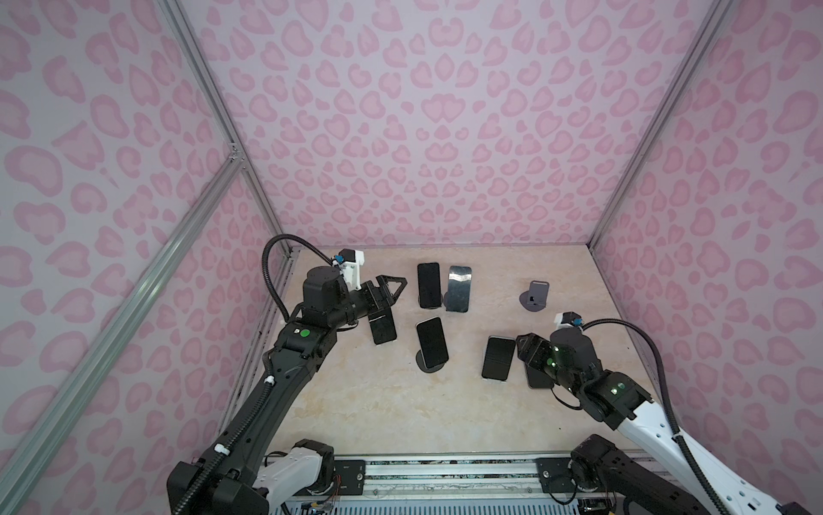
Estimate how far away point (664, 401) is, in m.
0.52
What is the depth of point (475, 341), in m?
0.98
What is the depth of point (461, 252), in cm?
121.5
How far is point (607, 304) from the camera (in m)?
1.07
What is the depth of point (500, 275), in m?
1.15
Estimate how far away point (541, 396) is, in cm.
87.3
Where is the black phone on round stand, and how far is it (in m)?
(431, 333), 0.837 m
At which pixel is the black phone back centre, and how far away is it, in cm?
(429, 275), 99.5 cm
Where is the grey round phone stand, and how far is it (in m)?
(535, 299), 1.027 m
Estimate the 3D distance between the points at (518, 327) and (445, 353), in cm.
28.8
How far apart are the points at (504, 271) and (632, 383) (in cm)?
64.9
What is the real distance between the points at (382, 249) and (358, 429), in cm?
64.2
